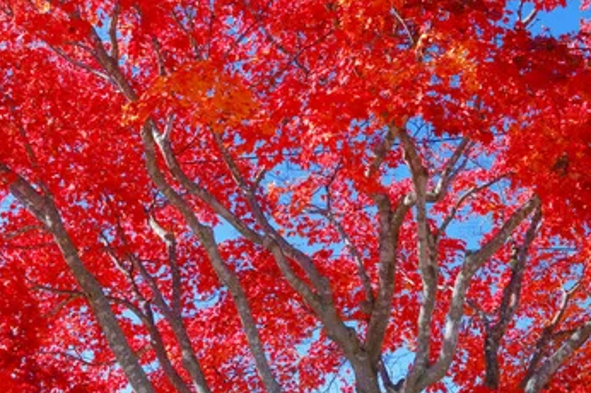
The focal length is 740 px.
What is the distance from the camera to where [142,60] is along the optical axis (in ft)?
40.3

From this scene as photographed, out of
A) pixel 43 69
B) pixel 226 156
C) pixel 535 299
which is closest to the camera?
pixel 226 156

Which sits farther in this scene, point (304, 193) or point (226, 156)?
point (304, 193)

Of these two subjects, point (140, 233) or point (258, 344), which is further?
point (140, 233)

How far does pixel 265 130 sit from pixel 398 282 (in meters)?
6.13

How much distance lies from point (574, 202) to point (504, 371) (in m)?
6.58

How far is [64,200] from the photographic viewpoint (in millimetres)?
12711

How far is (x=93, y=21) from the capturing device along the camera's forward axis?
1002 cm

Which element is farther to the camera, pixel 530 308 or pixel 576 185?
pixel 530 308

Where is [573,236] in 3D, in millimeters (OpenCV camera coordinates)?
(4543, 658, 11866)

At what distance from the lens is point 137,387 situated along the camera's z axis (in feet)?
29.3

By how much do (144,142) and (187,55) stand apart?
201 centimetres

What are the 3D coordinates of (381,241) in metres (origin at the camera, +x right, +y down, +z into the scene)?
(1.16, 0.61, 9.94)

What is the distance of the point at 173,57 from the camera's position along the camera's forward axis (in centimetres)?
1150

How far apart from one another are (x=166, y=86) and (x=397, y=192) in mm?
6509

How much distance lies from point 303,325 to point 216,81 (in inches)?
277

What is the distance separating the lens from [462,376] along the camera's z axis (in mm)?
13883

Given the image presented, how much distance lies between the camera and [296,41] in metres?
10.9

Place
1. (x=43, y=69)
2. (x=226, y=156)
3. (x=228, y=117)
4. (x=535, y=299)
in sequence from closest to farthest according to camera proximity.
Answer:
(x=228, y=117) → (x=226, y=156) → (x=43, y=69) → (x=535, y=299)

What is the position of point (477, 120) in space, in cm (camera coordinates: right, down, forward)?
(203, -85, 813)

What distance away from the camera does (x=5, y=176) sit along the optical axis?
9560 millimetres

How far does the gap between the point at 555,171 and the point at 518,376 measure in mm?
5606

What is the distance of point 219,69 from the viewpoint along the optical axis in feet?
27.5
